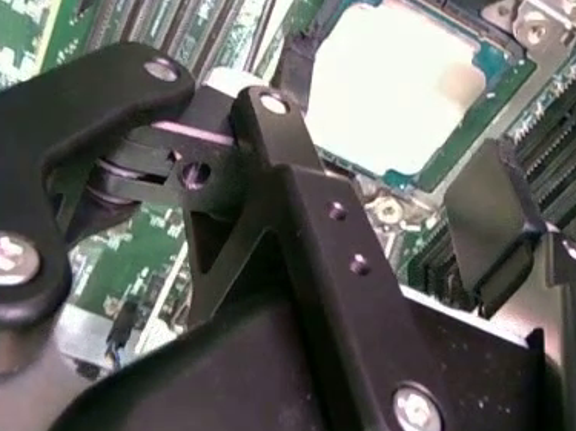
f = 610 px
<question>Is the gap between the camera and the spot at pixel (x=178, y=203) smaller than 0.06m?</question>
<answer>No</answer>
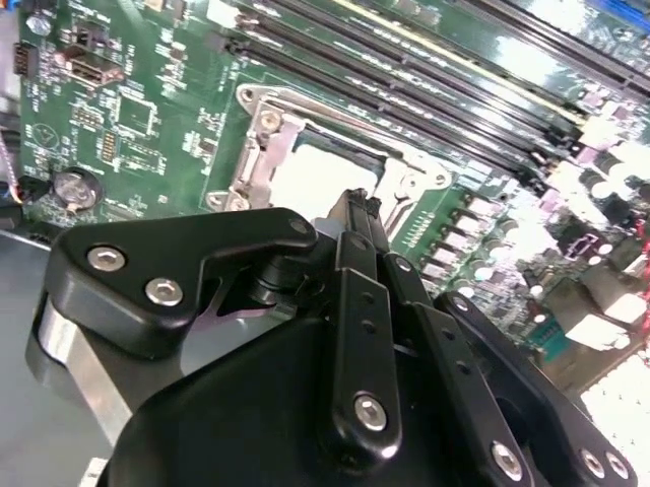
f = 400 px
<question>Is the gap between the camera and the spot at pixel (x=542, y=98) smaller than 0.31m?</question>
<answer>Yes</answer>
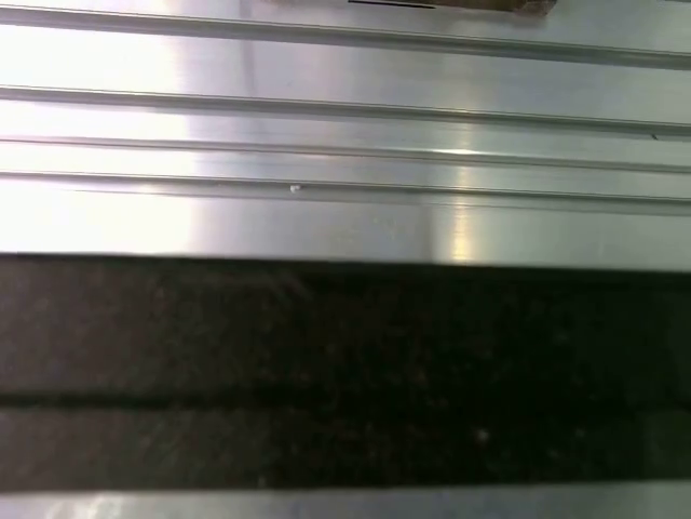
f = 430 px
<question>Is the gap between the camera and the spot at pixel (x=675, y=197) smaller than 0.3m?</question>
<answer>Yes</answer>
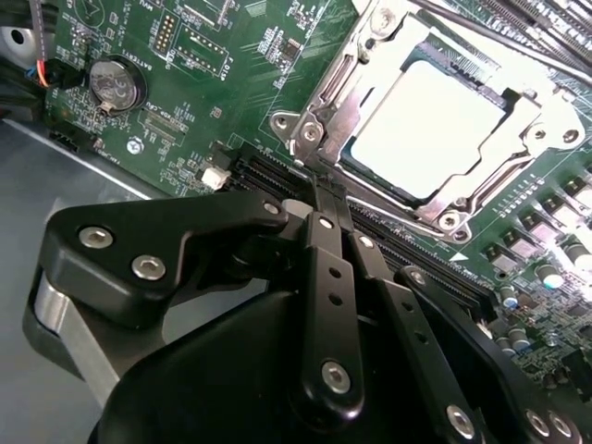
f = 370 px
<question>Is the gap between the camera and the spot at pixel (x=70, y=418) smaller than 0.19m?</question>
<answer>Yes</answer>
